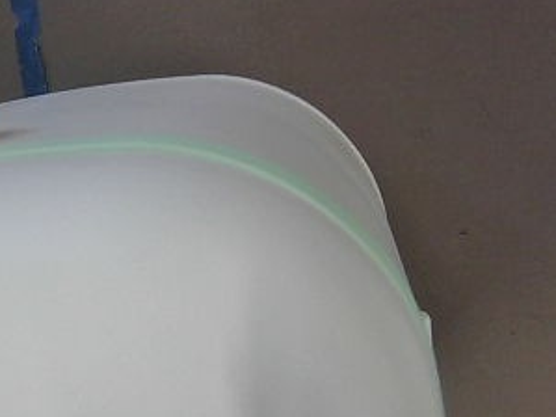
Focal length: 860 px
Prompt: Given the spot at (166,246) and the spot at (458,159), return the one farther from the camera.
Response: Farther: the spot at (458,159)

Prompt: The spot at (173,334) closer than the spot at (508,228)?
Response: yes

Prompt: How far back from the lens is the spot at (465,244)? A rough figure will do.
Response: Looks like 32 cm.

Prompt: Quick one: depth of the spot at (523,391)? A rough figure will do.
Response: Close to 33 cm.

